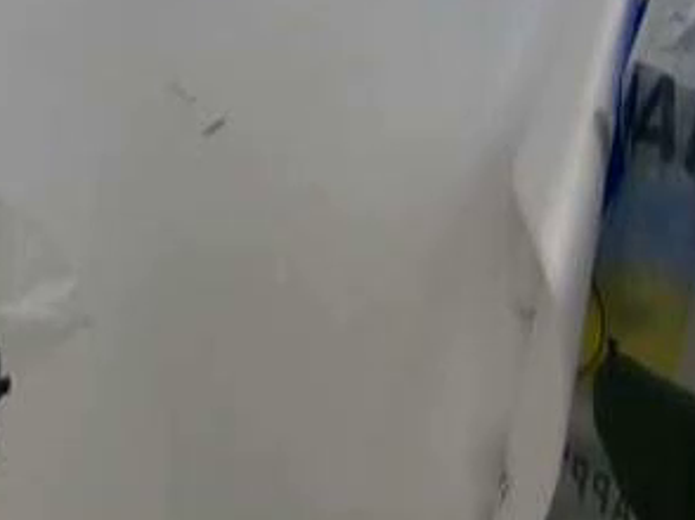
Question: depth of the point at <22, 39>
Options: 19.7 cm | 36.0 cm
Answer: 36.0 cm

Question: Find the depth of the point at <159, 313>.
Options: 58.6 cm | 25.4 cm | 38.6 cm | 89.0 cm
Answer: 38.6 cm

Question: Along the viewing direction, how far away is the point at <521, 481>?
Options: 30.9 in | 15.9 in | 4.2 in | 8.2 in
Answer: 15.9 in

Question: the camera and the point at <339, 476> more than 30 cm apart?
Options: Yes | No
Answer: Yes

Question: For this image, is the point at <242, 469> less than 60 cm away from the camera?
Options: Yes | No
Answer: Yes

